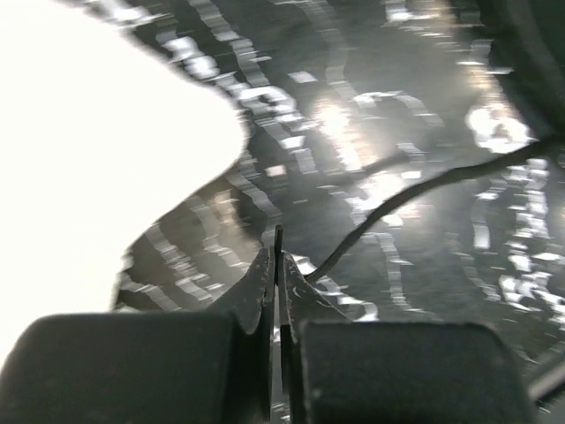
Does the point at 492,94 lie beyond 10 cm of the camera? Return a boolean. True
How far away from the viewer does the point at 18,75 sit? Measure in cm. 19.8 cm
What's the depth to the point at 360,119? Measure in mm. 219 mm
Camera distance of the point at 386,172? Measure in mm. 229 mm
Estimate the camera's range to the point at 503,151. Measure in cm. 22.9 cm
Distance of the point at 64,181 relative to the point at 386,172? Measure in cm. 20.7 cm
